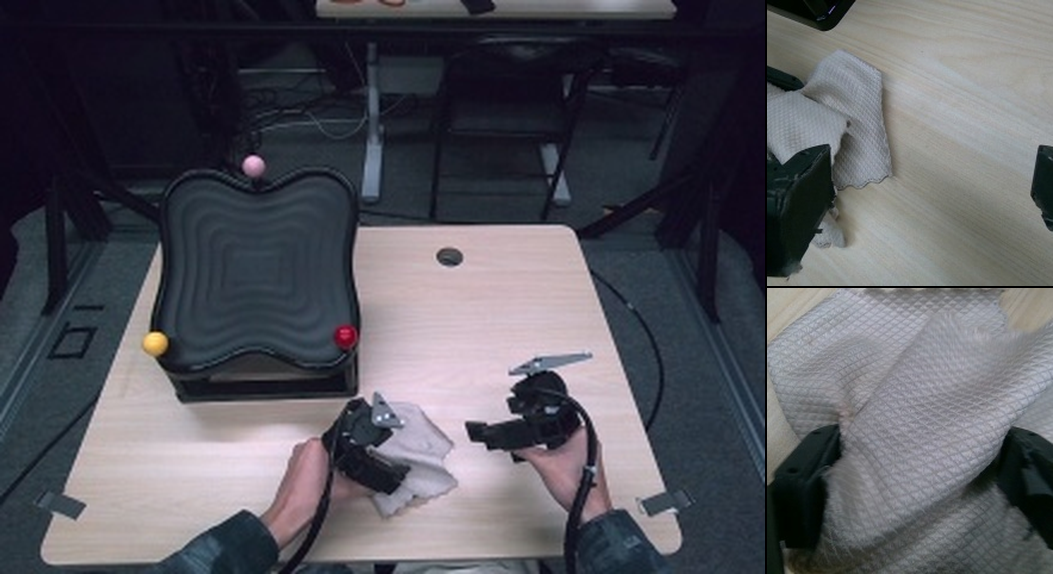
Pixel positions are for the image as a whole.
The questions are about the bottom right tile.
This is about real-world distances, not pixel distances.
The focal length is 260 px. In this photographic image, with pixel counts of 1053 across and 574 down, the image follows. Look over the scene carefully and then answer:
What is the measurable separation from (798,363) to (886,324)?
1.54 inches

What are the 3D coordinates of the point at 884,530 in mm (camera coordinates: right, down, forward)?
(-6, 25, 64)

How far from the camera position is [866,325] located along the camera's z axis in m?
0.104

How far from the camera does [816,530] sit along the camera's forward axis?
63mm

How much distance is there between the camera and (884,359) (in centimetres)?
10.0

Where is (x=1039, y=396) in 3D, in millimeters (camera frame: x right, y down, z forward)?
(40, -11, 82)

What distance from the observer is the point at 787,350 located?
93mm

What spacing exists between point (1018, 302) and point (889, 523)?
0.414 feet

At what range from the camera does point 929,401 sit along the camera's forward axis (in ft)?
0.271

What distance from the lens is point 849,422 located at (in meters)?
0.085

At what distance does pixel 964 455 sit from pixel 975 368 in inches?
1.36

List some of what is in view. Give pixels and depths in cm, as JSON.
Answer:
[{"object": "cloth", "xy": [932, 377], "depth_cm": 8.8}]

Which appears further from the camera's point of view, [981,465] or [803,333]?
[803,333]

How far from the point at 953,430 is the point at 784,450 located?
73mm

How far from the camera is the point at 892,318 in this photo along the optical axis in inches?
4.21

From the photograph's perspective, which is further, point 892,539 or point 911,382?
point 911,382

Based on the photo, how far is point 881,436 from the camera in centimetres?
7.7
